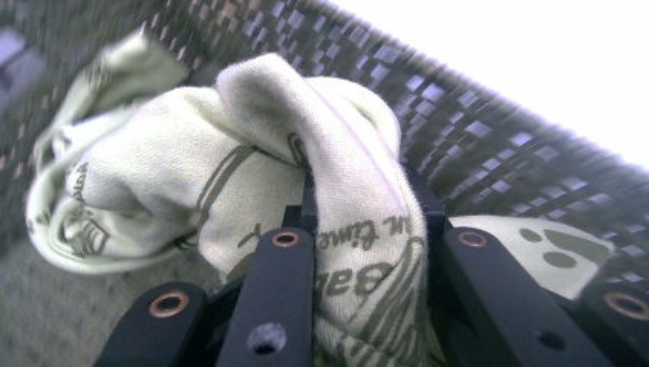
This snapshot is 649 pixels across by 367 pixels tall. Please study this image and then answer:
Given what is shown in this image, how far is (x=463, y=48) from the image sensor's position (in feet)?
0.880

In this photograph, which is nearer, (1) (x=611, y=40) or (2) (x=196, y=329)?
(2) (x=196, y=329)

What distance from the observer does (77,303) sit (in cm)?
22.5

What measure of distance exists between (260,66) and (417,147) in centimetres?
13.1

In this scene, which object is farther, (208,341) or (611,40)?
(611,40)

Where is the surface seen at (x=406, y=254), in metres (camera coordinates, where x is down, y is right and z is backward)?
(0.015, 0.018, -0.072)

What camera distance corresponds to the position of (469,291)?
6.3cm

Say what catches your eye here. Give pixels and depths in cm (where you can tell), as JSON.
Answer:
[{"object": "basket", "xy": [490, 144]}, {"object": "cloth", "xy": [337, 207], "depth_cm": 7.7}]

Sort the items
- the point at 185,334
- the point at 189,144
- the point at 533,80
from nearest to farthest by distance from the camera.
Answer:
the point at 185,334, the point at 189,144, the point at 533,80

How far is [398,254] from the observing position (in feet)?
0.235

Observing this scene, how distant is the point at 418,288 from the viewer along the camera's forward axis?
2.87 inches

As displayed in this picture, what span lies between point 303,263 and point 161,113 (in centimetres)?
9.1

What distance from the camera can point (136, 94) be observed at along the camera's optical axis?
0.238m

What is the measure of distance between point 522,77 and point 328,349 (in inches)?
10.72

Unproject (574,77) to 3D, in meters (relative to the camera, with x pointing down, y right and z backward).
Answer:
(-0.083, 0.195, -0.257)

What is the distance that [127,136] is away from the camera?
0.398ft

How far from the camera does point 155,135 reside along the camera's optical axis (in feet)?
0.389

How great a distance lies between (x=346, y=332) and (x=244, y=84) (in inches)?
2.73
